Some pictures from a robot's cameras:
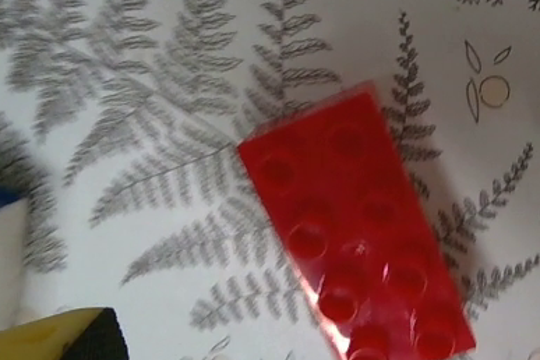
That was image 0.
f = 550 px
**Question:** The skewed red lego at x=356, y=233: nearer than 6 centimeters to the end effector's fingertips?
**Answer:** yes

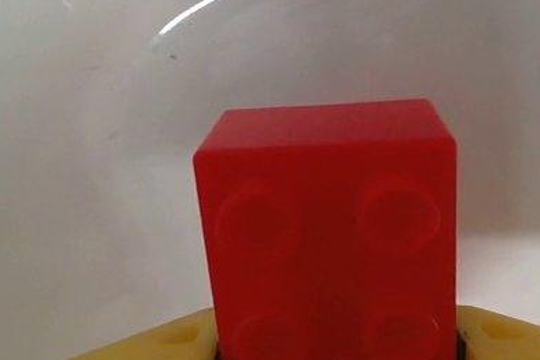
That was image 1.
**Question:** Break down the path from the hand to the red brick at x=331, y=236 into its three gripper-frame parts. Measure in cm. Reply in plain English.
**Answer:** Your fingertips get to the red brick at x=331, y=236 if you move the hand 0.2 centimeters to the left, 2.8 centimeters up and 1.0 centimeters back.

